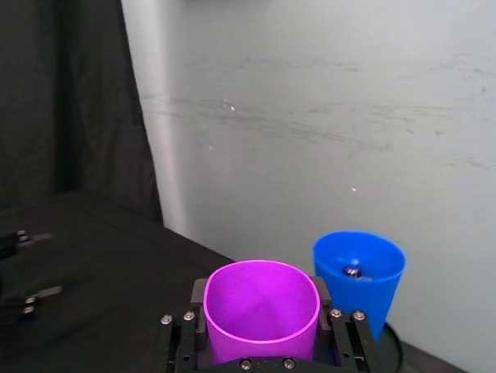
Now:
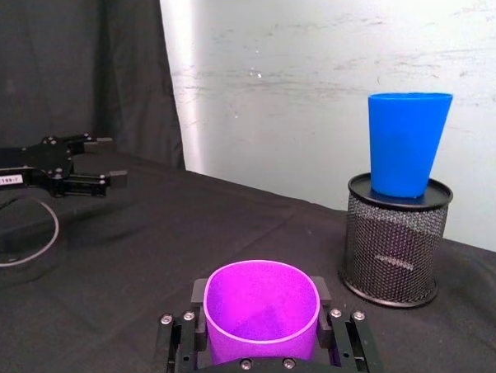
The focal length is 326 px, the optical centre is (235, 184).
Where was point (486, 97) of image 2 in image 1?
[462, 159]
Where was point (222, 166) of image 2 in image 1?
[197, 194]
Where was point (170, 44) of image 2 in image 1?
[141, 67]
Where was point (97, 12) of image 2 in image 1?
[55, 44]
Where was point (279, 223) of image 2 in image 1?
hidden
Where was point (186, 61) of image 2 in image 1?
[158, 85]
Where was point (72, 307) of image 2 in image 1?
out of view
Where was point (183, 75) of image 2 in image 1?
[155, 99]
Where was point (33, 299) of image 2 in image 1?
out of view
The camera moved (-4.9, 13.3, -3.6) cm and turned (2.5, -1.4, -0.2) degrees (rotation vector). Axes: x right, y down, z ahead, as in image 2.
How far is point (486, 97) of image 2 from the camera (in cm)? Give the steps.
Match in image 1: (462, 159)
Lens distortion: small
Corrected for the turn = (462, 159) rotated by (-2.5, 1.4, 0.2) degrees = (474, 174)
Parallax in y = 174 − 97 = 77 px
Pixels from centre = 174 − 184 = -10 px
Depth = (focal length × move down − pixels from centre × move ahead) / parallax = (326 × 13.3 − (-10) × (-3.6)) / 77 = (4335.8 − 36) / 77 = 4299.8 / 77 = 55.8 cm
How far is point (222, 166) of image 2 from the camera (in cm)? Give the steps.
Match in image 1: (197, 194)
Lens distortion: small
Corrected for the turn = (197, 194) rotated by (-2.5, 1.4, 0.2) degrees = (205, 208)
Parallax in y = 208 − 166 = 42 px
Pixels from centre = 208 − 184 = 24 px
Depth = (focal length × move down − pixels from centre × move ahead) / parallax = (326 × 13.3 − 24 × (-3.6)) / 42 = (4335.8 − (-86.4)) / 42 = 4422.2 / 42 = 105.3 cm
